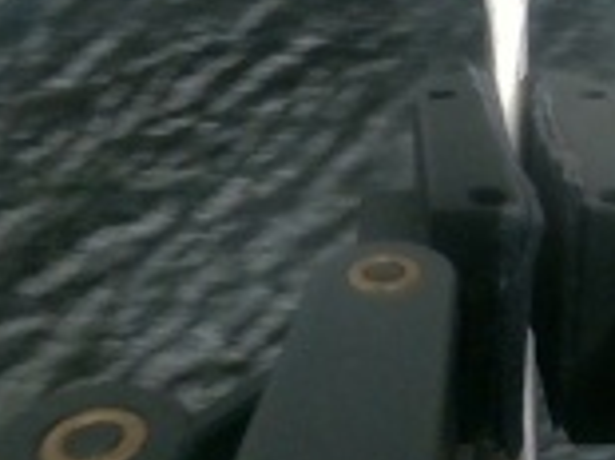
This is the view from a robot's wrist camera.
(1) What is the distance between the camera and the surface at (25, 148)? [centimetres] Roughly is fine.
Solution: 15 cm
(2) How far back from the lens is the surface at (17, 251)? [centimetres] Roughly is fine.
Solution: 15 cm
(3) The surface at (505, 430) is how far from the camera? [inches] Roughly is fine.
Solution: 4 in
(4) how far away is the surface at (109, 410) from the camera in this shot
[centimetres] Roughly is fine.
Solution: 7 cm
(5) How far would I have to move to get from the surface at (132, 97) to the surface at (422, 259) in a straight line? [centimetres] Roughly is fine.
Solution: 8 cm
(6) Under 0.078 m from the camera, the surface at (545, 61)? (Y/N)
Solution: N
